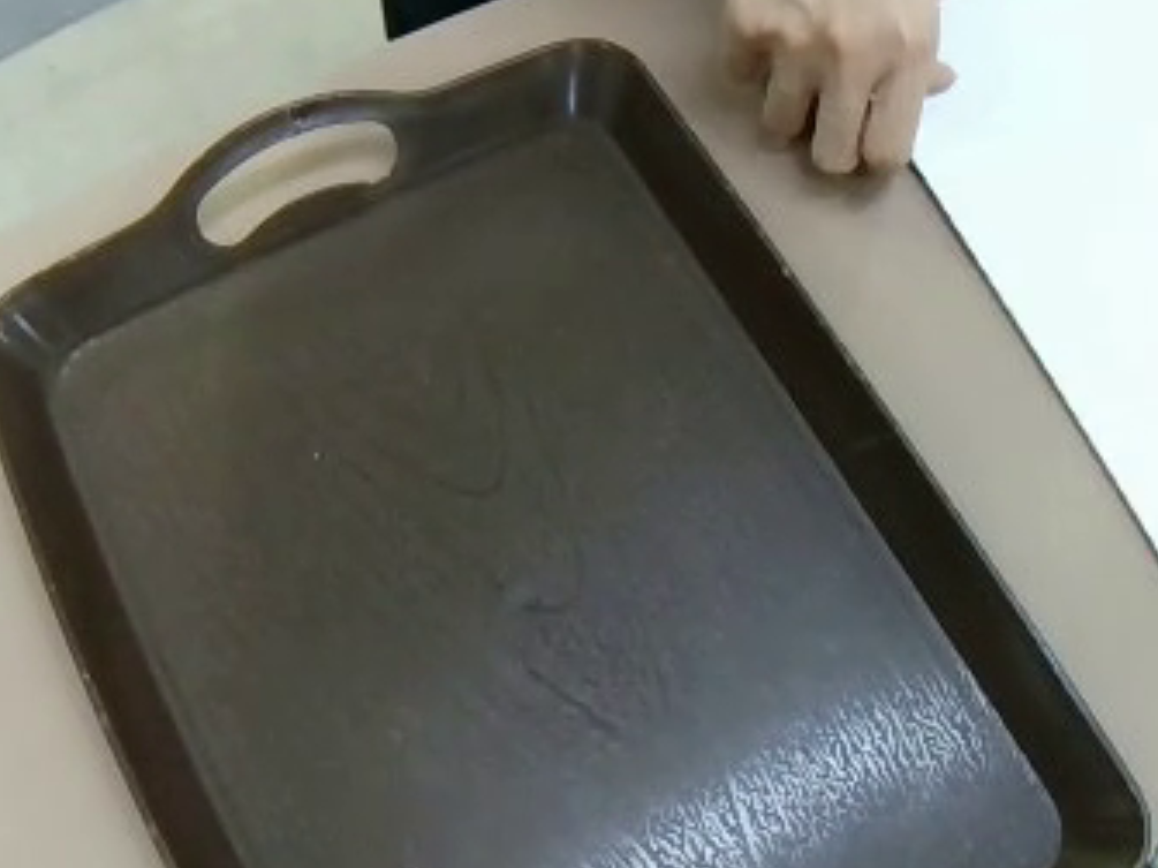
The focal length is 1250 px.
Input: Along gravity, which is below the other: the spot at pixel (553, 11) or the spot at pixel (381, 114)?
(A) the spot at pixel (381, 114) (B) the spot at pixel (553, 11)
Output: B
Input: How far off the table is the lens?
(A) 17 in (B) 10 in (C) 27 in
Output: A
